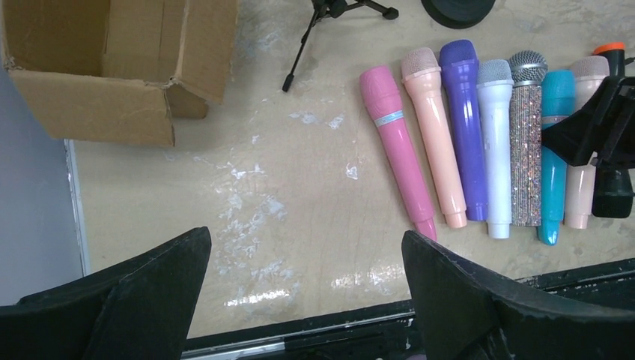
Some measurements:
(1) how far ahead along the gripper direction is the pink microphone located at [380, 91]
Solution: 10.2 inches
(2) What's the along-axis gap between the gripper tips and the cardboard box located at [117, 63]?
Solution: 11.3 inches
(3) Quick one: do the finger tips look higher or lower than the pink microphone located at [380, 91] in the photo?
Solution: lower
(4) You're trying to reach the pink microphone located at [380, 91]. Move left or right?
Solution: right
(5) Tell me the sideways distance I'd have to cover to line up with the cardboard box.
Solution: left: 9.5 inches
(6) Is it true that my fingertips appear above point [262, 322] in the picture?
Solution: yes
